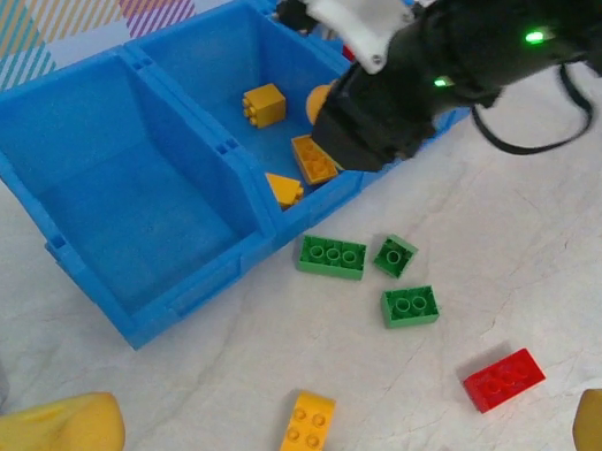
If the image's left-right axis were kept as is, which side of the green brick at <330, 258> would the red lego at <492, 387> be on: left or right?
=> right
If the image were flipped so that left becomes right, which side of the red lego at <492, 387> would the green brick at <330, 258> be on, right or left?
=> right
